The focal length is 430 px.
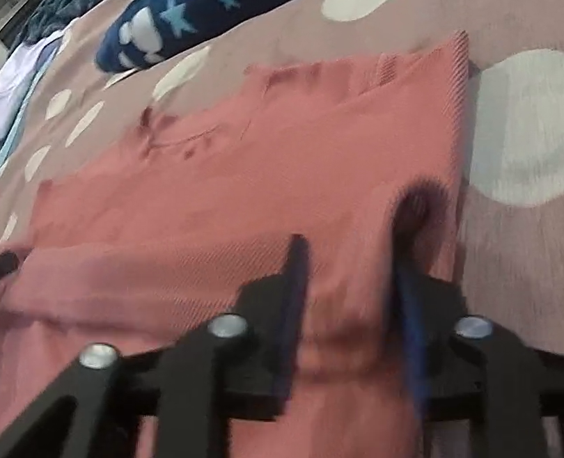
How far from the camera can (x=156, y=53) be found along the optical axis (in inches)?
20.47

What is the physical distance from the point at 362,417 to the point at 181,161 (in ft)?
0.656

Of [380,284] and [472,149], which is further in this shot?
[472,149]

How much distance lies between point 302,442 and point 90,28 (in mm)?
911

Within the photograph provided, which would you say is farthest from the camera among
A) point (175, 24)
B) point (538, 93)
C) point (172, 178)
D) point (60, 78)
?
point (60, 78)

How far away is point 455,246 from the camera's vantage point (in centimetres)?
13.4

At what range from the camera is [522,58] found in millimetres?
149

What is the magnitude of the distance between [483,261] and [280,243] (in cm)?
7.0

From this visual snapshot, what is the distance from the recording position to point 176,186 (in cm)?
25.2

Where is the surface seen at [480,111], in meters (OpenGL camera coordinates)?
(0.079, 0.045, -0.153)

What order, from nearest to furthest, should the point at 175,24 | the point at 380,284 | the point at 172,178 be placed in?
the point at 380,284, the point at 172,178, the point at 175,24

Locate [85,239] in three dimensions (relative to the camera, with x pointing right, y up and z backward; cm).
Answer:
(-14.1, -1.3, -28.7)

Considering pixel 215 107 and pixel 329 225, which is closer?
pixel 329 225

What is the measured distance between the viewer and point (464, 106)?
0.152m

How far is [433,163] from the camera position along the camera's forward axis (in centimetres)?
14.5

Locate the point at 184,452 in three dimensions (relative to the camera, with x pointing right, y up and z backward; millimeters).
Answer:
(-16, -35, -60)

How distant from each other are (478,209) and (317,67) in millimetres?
132

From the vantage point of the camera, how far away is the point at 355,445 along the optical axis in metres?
0.117

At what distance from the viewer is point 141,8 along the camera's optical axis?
19.64 inches

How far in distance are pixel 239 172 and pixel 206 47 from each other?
211mm

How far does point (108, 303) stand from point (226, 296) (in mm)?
79

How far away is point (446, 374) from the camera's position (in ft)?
0.247
